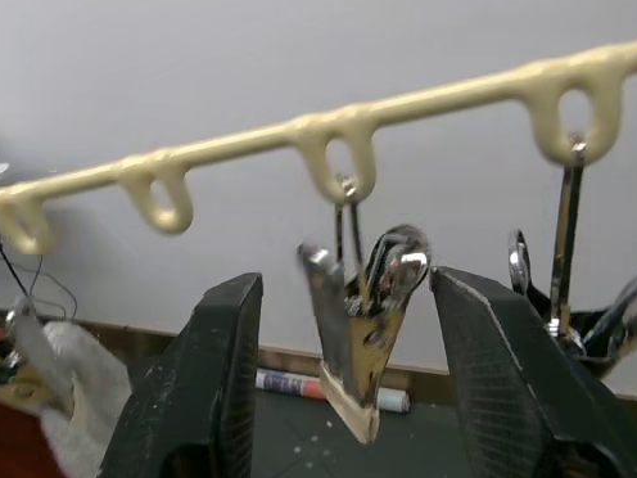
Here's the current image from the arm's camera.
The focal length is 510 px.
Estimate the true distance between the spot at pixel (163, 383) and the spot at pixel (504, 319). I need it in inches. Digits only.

2.0

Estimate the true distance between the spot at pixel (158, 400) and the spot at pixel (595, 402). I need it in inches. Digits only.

2.2

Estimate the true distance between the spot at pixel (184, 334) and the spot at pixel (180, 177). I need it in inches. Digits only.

1.9

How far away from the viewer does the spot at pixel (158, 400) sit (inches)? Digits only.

2.6

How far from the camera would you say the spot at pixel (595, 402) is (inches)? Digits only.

2.5

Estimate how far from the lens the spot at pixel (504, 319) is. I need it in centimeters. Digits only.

7.6

